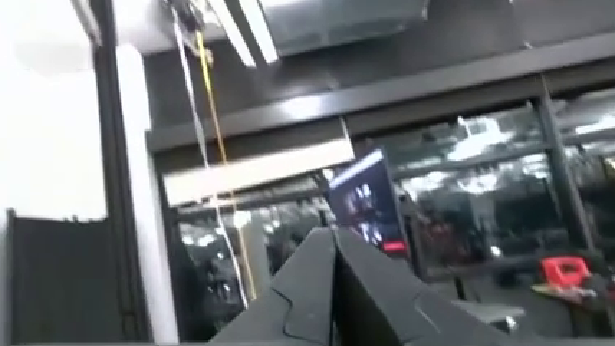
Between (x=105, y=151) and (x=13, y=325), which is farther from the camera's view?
(x=13, y=325)

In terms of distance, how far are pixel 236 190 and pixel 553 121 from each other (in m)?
2.931

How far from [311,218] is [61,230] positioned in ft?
6.685

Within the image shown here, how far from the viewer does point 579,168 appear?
415.3cm

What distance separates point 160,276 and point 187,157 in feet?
3.625

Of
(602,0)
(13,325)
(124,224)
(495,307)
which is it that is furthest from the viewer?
(602,0)

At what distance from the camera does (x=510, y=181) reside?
4.303m

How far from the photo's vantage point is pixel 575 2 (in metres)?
4.024

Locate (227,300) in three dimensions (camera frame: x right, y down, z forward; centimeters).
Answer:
(-72.5, 115.6, 420.5)

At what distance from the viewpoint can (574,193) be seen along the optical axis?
4104mm

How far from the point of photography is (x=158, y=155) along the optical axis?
4.349 metres

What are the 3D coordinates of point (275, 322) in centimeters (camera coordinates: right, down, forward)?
(-0.4, 2.0, 6.3)

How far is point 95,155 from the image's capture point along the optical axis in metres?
3.787

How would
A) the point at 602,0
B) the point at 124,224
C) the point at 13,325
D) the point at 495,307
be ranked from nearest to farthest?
the point at 124,224, the point at 495,307, the point at 13,325, the point at 602,0

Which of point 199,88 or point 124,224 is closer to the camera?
point 124,224

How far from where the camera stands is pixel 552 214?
4.194 m

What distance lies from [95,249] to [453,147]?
127.63 inches

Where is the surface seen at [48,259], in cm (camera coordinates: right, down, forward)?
(-182.8, 60.7, 321.0)

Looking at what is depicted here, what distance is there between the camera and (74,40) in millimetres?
3626

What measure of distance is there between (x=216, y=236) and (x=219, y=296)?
54.4 cm

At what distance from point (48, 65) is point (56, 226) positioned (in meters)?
1.410

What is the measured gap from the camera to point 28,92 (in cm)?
360.7
